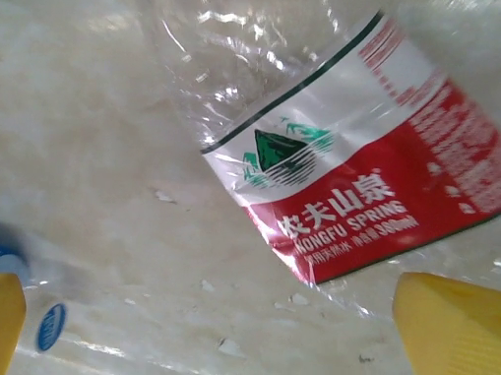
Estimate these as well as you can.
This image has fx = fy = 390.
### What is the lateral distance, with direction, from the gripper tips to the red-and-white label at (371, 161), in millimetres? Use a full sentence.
The arm's lateral step to align the jaws with the red-and-white label at (371, 161) is 48 millimetres to the right.

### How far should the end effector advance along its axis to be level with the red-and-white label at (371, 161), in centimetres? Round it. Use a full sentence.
The fingertips would draw level with the red-and-white label at (371, 161) after a forward move of 3 centimetres.

